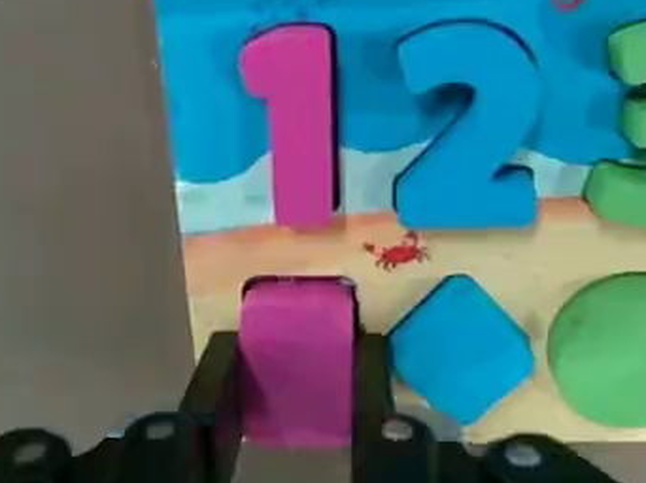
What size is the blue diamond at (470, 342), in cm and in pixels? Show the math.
True size ≈ 2.5 cm
Endpoints: (419, 394), (503, 310)
Size in pixels = √((503 - 419)² + (394 - 310)²) = 119 px
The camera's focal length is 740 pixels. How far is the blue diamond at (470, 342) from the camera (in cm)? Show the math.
Distance from the camera = focal length · true size / size in pixels = 740 · 2.5 / 119 = 15.5 cm
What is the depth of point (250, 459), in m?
0.17
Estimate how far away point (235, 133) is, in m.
0.14
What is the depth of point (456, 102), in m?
0.13
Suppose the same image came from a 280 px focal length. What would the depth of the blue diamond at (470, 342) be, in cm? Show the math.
Distance from the camera = focal length · true size / size in pixels = 280 · 2.5 / 119 = 5.9 cm
